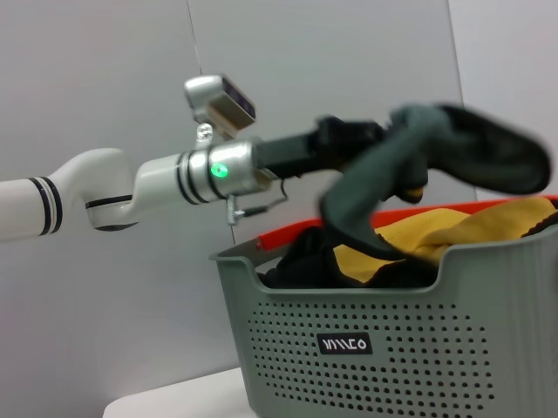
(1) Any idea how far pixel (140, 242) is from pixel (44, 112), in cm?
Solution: About 19.2 cm apart.
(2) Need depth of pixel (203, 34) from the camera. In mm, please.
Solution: Maybe 688 mm.
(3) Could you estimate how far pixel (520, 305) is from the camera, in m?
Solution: Maybe 0.388 m.
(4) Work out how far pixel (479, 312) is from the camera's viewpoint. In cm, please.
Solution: It's about 39.9 cm away.
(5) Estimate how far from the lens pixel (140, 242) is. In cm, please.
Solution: About 67.5 cm from the camera.
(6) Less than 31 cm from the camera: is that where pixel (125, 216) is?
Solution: No
